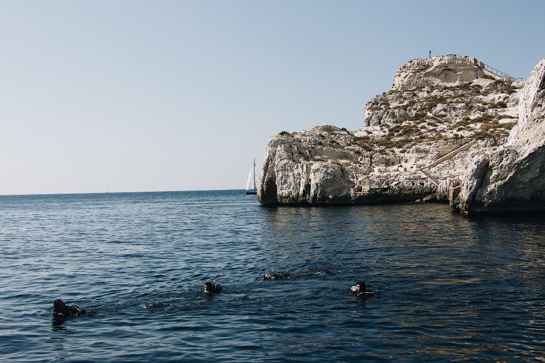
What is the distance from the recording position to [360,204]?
209 ft

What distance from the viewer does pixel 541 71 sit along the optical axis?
42719 mm

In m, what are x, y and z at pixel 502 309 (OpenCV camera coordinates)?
(7.98, 4.45, 14.39)

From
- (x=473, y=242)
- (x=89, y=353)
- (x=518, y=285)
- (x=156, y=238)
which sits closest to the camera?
(x=89, y=353)

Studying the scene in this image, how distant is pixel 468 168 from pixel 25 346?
39.9 metres

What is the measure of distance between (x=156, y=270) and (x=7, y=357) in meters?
11.5

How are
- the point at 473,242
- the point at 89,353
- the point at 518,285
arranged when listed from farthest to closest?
the point at 473,242 > the point at 518,285 > the point at 89,353

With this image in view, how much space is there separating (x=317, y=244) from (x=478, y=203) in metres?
20.4

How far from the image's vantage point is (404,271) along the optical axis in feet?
67.5

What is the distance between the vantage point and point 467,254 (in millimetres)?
23859

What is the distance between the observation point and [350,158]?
248 ft

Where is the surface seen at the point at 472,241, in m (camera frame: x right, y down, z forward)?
(13.42, 4.01, 27.88)

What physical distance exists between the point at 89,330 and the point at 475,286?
15098 millimetres

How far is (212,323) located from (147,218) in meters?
53.4

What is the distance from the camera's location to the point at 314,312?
1510 cm

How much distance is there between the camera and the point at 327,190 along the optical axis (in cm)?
6388

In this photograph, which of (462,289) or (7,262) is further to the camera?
(7,262)

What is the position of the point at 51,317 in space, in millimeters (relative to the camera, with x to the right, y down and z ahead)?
(-8433, 5217, 15836)

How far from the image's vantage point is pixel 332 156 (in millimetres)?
75312

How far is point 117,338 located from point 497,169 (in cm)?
3747

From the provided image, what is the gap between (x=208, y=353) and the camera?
39.2ft

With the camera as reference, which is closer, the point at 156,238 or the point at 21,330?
the point at 21,330

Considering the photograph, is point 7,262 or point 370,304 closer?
point 370,304
